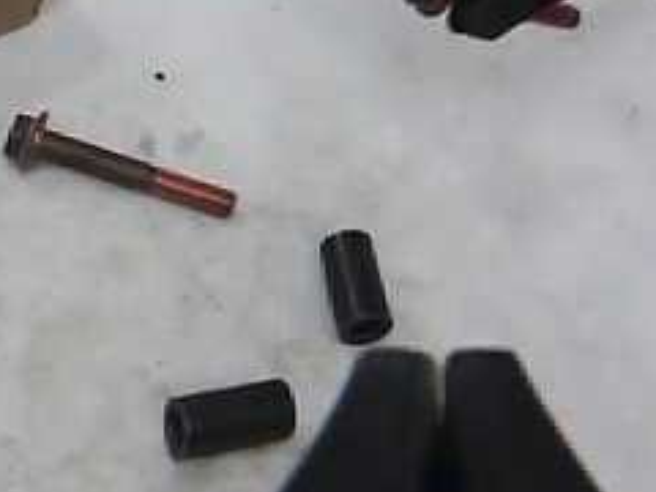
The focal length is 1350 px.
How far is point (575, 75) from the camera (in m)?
0.563
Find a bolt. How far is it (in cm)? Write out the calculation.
Position in the image: (31, 143)
Edge pixels: (8, 134), (233, 192)
Apparent size = √((233 - 8)² + (192 - 134)²) = 232 px
Real size ≈ 7.3 cm
Depth = focal length × real size / apparent size = 1350 × 7.3 / 232 = 42.5 cm
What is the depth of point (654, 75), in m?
0.583
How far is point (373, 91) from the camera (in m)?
0.511
